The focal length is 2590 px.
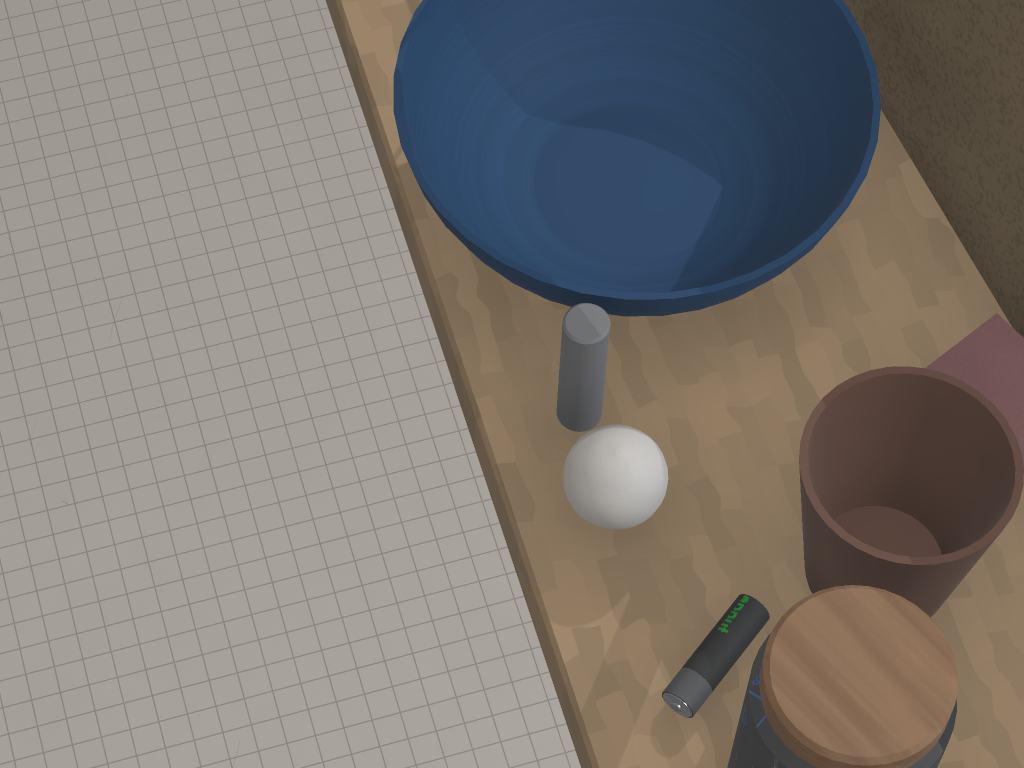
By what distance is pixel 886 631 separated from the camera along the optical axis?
32.80 inches

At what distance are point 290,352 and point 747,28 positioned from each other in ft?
2.701

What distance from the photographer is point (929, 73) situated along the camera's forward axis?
3.373 ft

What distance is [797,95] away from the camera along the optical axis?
1057mm

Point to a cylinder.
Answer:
(582, 366)

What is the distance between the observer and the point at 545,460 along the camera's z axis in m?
1.003

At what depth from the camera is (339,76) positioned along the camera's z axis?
6.434 feet

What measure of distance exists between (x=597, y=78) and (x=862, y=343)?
0.531ft

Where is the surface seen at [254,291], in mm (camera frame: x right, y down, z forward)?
(-186, -67, 1865)

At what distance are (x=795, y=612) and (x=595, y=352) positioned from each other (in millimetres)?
160

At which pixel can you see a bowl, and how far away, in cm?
[637, 140], 107.3 cm

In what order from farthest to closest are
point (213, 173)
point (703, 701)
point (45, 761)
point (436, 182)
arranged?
point (213, 173) → point (45, 761) → point (436, 182) → point (703, 701)

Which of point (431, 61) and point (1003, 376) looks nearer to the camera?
point (1003, 376)

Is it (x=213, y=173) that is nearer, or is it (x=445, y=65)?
(x=445, y=65)

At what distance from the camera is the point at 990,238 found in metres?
1.027

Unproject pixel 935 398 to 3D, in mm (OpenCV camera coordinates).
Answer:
(153, 5, 934)

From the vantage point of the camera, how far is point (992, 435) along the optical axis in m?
0.923

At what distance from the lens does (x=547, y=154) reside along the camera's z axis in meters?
1.069

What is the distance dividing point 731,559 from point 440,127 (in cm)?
21.2
